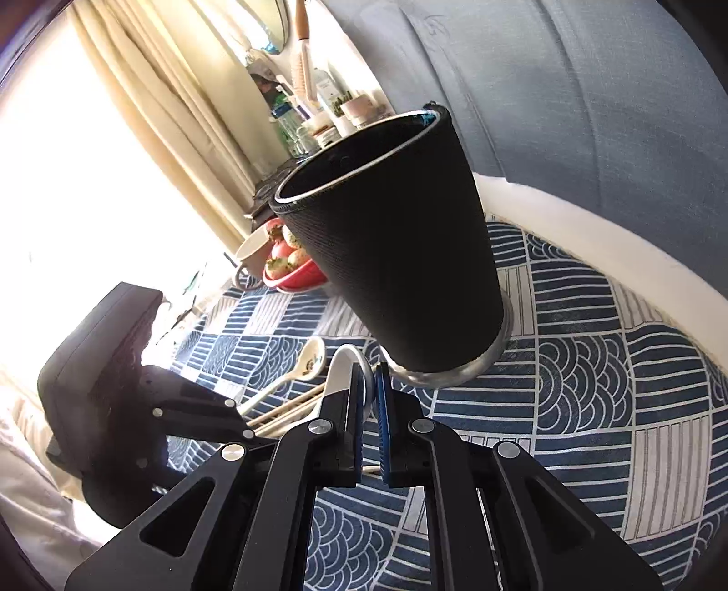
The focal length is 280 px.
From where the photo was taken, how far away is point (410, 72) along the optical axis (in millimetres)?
296

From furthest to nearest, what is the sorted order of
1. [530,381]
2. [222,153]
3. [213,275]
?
[213,275] → [222,153] → [530,381]

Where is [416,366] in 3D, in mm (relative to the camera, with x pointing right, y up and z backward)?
(38, -46, -194)

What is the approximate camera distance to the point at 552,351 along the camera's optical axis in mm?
164

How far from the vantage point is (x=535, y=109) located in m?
0.180

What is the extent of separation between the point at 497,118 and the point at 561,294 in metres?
0.206

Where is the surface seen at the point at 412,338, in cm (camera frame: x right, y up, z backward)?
(2.9, -2.2, -16.6)

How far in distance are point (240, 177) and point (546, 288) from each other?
1015 millimetres

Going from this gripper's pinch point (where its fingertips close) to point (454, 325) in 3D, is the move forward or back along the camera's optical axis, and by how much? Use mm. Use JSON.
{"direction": "forward", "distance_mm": 27}

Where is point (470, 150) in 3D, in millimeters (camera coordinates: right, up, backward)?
(150, 213, -330)

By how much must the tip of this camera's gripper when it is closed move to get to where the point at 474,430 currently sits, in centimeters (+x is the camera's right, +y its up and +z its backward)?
(7.2, -4.8, -3.1)

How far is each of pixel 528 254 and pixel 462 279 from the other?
0.457 ft

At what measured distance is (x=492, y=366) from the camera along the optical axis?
0.184m

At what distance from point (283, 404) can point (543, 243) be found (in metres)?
0.300

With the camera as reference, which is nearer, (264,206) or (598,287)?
(598,287)

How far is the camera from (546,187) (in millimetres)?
248

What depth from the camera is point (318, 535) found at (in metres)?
0.151

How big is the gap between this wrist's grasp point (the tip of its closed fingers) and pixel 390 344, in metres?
0.061

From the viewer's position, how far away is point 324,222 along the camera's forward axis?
4.43 inches

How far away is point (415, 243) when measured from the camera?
11.6 centimetres

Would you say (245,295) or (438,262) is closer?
(438,262)

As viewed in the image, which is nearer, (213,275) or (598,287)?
(598,287)

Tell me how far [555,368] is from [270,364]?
0.929ft

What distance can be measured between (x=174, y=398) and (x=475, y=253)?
200mm

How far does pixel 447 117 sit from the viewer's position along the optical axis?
0.334 feet

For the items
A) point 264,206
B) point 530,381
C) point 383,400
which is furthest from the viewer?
point 264,206

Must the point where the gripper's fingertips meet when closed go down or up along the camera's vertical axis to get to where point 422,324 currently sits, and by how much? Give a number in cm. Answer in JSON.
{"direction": "up", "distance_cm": 2.4}
